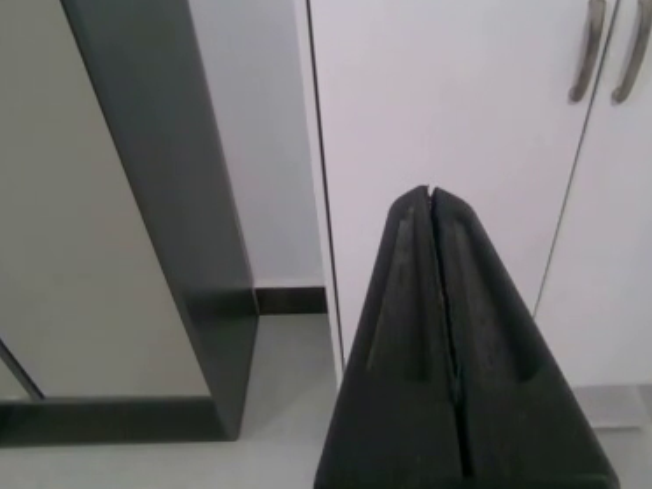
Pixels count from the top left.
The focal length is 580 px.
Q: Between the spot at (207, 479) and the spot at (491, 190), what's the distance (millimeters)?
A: 618
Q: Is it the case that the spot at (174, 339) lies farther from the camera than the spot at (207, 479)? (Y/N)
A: N
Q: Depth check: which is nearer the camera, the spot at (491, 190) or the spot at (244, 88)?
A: spot at (491, 190)
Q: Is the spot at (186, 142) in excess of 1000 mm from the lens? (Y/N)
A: N
